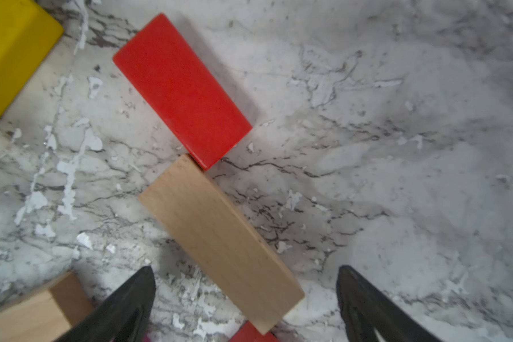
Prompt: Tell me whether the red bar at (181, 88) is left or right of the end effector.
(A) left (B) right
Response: A

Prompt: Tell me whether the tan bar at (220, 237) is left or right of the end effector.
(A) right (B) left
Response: B

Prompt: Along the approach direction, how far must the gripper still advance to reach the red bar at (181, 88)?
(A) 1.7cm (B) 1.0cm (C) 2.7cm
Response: C

